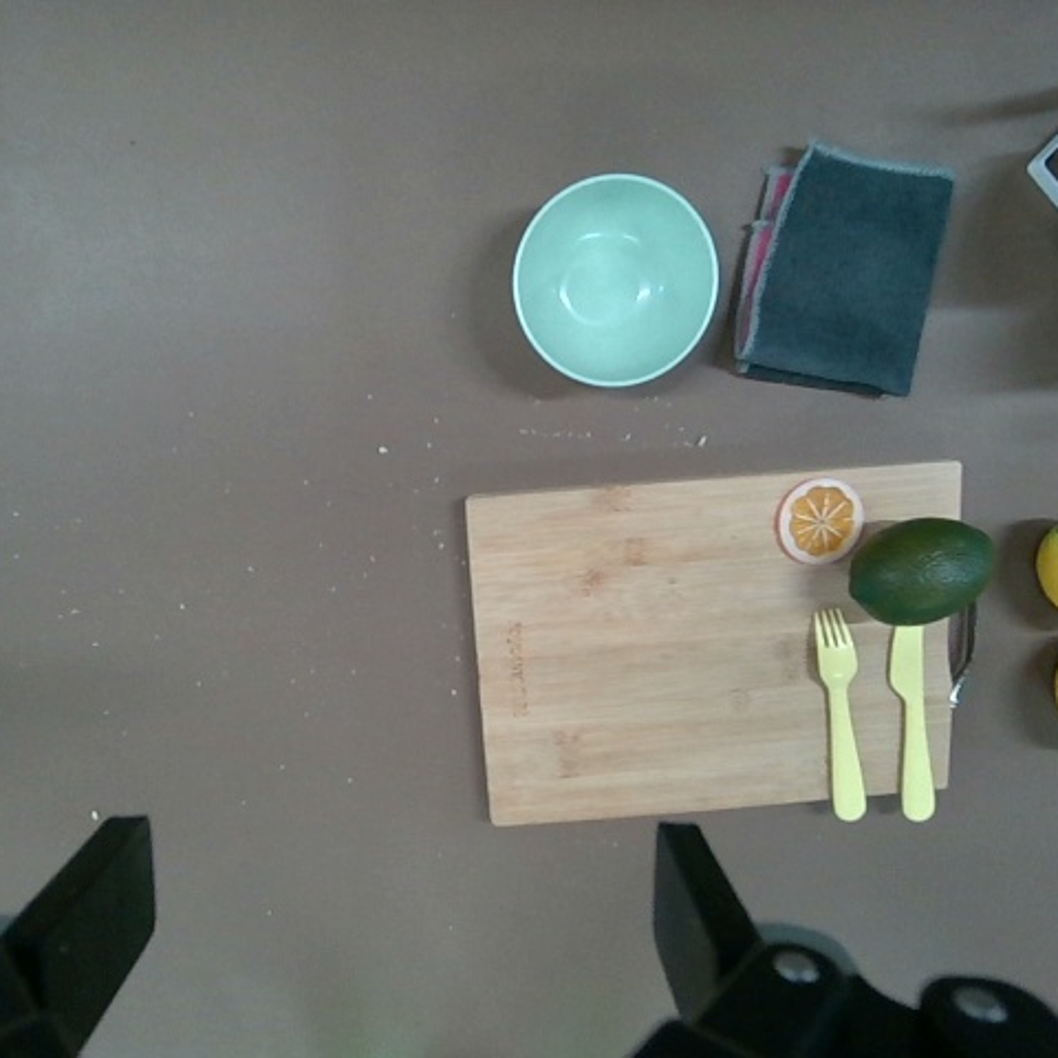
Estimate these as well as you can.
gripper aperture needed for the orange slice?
Around 57 mm

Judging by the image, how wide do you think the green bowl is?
Around 119 mm

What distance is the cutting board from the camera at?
Around 584 mm

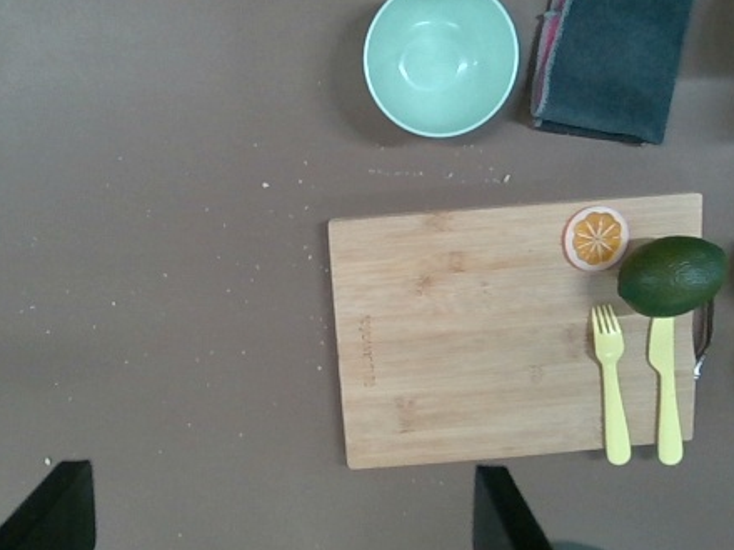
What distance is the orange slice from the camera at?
Around 559 mm

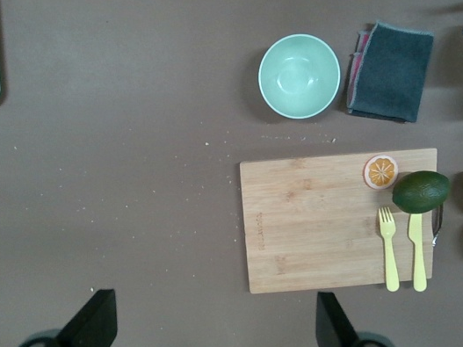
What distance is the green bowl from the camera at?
Around 533 mm

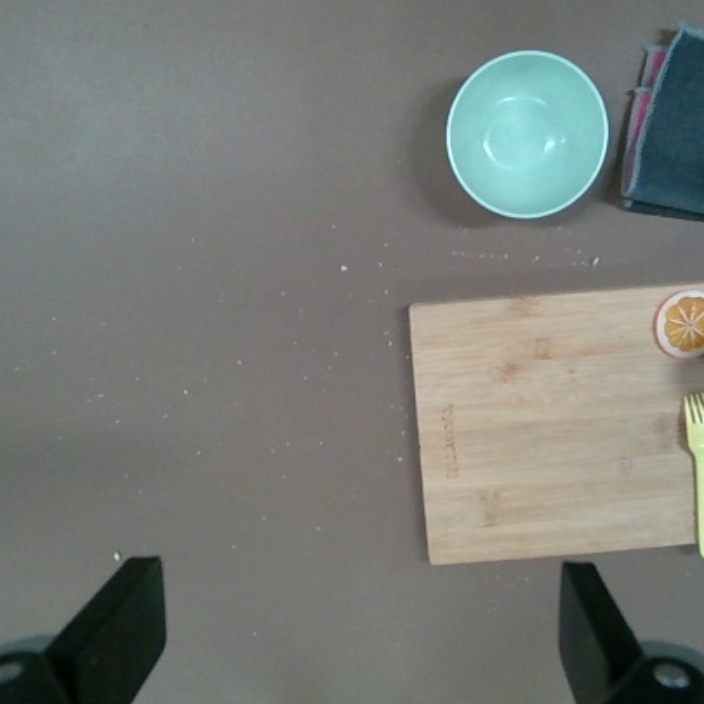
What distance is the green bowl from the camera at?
Around 532 mm

